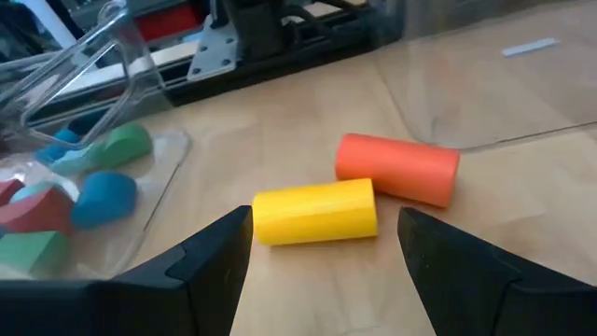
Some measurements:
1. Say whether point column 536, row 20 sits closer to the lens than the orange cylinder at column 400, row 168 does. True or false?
False.
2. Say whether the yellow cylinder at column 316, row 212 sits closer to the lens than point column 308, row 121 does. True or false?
True.
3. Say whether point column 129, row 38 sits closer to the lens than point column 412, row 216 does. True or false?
False.
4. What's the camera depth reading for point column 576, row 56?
Its depth is about 21.2 cm.
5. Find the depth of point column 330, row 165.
20.1 cm from the camera.
